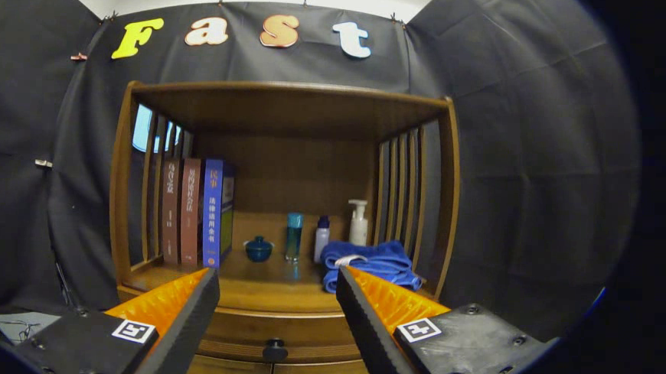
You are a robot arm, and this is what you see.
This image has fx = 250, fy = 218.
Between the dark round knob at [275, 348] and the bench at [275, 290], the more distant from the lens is the bench.
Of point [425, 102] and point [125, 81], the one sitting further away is point [125, 81].
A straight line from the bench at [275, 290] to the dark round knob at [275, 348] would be five inches long.
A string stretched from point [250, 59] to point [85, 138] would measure thirty-seven inches.
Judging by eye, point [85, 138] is twenty-nine inches from the camera.
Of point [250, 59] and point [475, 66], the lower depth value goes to point [475, 66].
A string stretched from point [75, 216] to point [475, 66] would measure seventy-nine inches.
